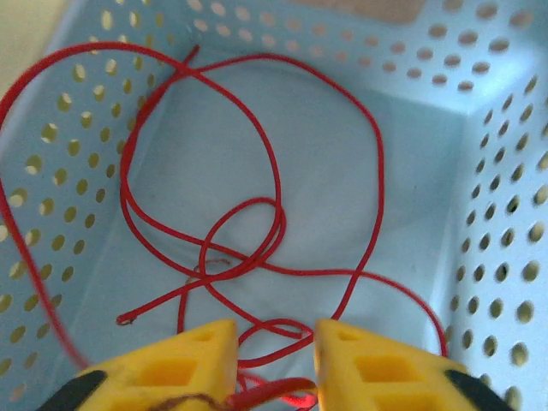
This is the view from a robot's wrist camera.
In this wrist-cam shot, is the perforated blue plastic basket at (506, 257) on the left or the right side of the fingers?
Right.

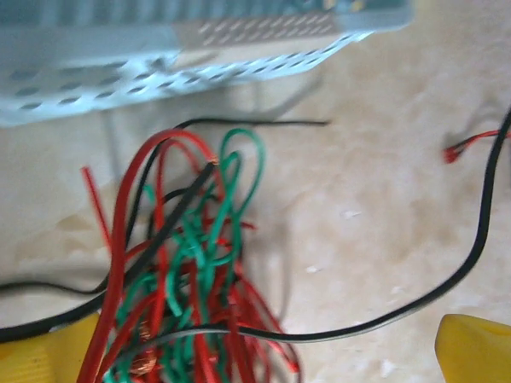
In this wrist-cam shot, is the blue basket at (129, 51) on the left or the right side of the fingers?
Left.

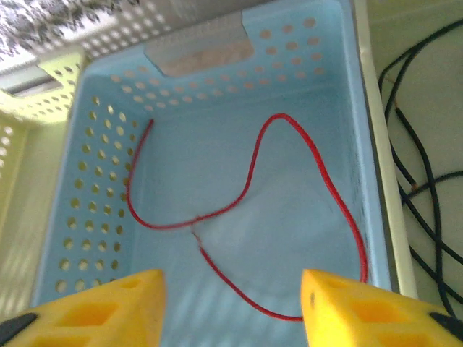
In this wrist-cam shot, is the blue basket at (109, 181) on the left or the right side of the fingers?
Left.

